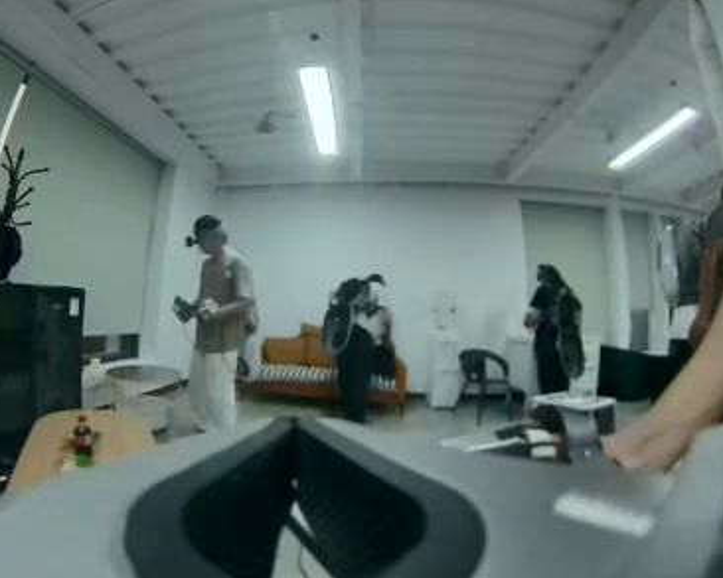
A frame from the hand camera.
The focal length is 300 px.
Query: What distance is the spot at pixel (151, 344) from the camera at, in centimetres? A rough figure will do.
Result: 252 cm
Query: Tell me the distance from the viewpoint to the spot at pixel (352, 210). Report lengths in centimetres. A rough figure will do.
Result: 372 cm
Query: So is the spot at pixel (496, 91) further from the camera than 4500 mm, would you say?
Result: no
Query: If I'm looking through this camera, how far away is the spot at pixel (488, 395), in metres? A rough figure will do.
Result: 3.67 m
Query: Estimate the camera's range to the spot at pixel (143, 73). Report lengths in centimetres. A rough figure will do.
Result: 169 cm
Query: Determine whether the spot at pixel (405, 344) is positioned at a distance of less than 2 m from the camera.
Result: no
